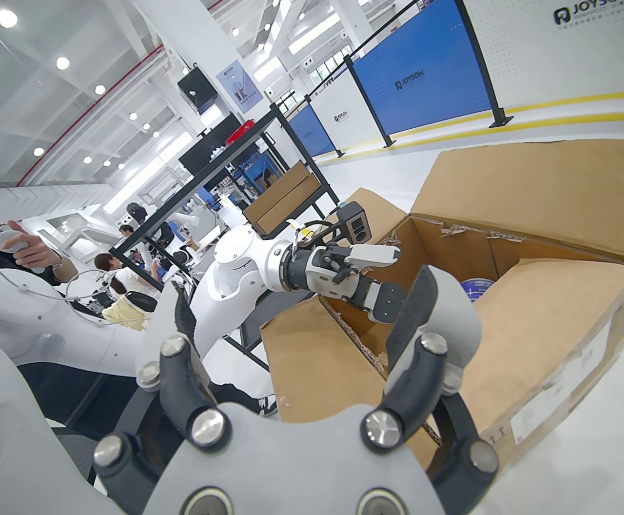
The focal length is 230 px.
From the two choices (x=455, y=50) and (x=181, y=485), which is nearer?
(x=181, y=485)

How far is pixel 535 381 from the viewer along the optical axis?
7.09 inches

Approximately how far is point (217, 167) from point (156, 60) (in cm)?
502.4

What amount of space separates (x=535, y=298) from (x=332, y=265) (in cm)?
21.5

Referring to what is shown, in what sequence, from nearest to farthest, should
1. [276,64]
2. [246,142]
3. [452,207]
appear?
[452,207], [246,142], [276,64]

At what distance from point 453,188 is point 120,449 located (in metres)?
0.458

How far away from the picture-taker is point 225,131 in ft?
10.978

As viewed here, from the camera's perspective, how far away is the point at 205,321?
39.6 cm

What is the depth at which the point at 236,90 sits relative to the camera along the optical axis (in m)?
3.389

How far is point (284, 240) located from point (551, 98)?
7.952 ft

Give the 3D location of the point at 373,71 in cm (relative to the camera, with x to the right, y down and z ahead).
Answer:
(67.1, -186.2, 228.1)

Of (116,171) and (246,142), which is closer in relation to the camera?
(246,142)

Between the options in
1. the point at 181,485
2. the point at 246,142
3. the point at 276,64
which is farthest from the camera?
the point at 276,64

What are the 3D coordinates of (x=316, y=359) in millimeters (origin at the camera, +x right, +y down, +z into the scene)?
(12, 140, 319)

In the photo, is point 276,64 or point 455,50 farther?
point 276,64

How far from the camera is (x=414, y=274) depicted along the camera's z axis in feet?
1.660

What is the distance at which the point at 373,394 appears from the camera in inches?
9.83

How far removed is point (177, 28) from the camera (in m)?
2.930

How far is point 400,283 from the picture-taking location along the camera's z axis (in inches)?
19.81

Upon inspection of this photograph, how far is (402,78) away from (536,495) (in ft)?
9.268

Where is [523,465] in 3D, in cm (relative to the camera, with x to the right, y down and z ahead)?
(25.1, 24.2, 24.5)

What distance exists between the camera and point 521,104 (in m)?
1.690

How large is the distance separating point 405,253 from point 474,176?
0.598 ft
